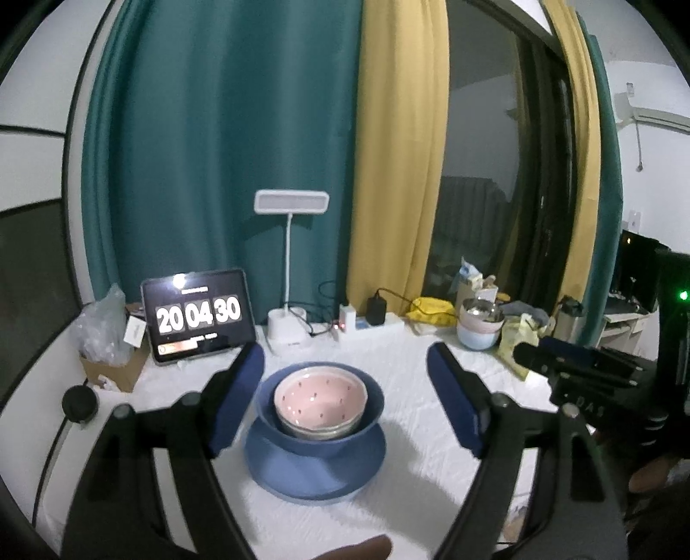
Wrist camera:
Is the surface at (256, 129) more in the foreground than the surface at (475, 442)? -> No.
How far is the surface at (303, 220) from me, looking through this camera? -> 589 millimeters.
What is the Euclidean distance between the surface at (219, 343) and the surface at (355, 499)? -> 416 millimeters.
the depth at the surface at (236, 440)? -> 326 millimeters.
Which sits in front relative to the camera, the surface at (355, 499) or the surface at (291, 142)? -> The surface at (355, 499).
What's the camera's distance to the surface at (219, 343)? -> 520 millimeters.
